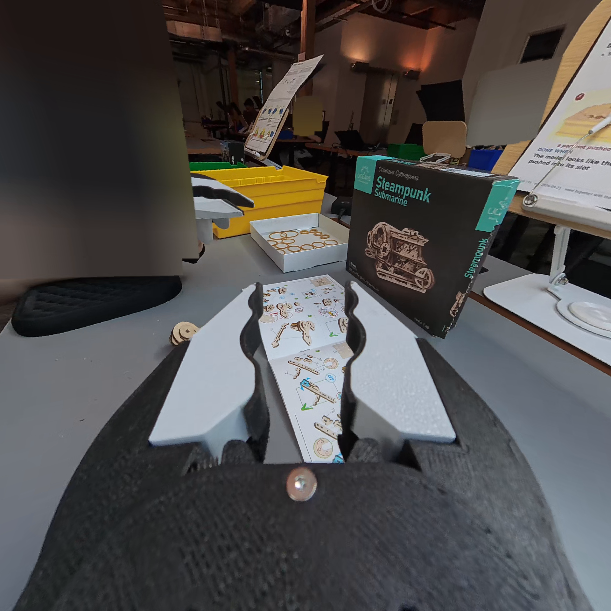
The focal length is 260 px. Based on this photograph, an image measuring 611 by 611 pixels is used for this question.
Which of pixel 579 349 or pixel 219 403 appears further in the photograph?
pixel 579 349

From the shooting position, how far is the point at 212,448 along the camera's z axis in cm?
6.4

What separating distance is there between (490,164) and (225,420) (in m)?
2.224

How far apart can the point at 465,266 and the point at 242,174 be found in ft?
2.051

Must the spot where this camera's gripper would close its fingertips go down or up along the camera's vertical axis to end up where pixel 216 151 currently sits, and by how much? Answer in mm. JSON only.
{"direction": "up", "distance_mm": 977}

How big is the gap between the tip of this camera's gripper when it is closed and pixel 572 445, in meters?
0.256

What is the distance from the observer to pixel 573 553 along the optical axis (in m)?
0.153

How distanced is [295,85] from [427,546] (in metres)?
1.426

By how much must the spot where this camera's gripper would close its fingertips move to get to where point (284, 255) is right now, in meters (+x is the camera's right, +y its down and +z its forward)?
(-0.032, -0.067, 0.257)

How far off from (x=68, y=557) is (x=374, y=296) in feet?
1.209

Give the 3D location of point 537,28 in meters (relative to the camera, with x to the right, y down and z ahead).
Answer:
(2.943, -3.526, 3.259)

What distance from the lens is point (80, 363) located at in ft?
0.866

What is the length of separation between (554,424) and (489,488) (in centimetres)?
25.1

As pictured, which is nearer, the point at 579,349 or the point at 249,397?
the point at 249,397

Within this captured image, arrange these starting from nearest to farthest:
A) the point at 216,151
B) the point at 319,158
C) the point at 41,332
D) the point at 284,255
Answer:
the point at 41,332
the point at 284,255
the point at 216,151
the point at 319,158

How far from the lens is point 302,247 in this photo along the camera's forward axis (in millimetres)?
514

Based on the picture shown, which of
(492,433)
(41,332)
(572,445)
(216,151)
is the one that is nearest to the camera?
(492,433)

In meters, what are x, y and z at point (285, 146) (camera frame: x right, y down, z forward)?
(-0.317, -2.542, 4.091)

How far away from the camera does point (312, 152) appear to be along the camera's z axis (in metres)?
4.047

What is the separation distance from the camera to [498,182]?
0.211m

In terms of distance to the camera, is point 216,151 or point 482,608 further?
point 216,151

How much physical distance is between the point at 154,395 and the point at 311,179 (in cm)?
60.2

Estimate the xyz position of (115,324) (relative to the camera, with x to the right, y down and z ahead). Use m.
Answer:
(-0.232, 0.024, 0.314)

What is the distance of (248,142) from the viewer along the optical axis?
1.296 metres

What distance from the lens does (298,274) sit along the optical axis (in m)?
0.430

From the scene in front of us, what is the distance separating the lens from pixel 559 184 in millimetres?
281

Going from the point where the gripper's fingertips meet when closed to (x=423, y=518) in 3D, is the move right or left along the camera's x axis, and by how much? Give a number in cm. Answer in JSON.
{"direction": "right", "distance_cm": 2.2}
